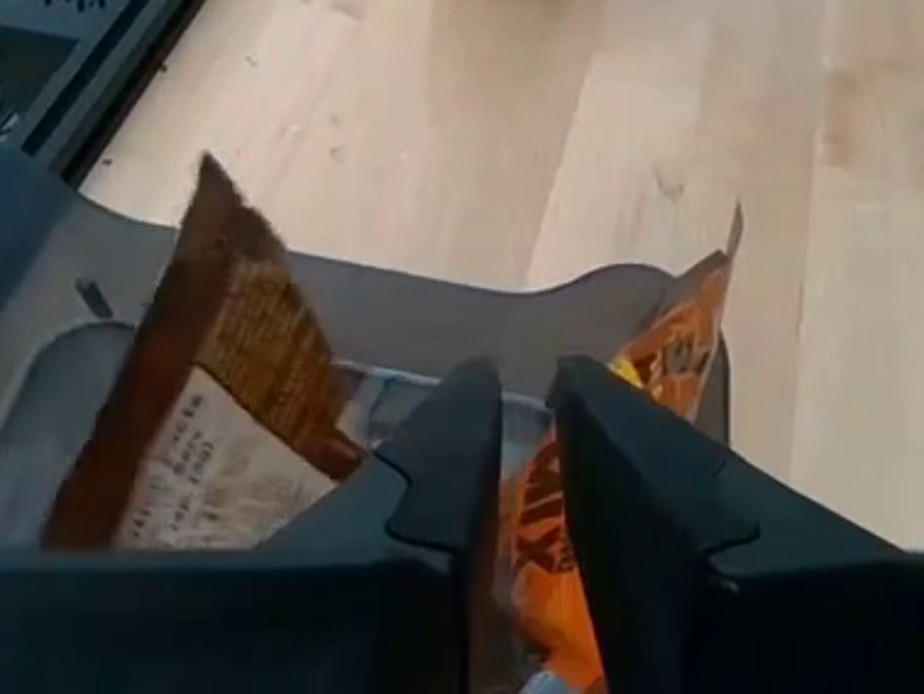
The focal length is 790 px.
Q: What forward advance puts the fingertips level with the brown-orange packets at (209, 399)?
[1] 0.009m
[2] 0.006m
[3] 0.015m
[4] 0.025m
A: [4] 0.025m
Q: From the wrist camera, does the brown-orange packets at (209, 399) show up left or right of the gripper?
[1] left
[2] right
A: [1] left
